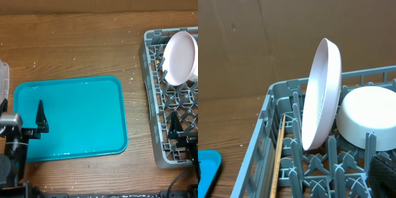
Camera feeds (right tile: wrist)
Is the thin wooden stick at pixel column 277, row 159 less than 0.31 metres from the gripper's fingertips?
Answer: Yes.
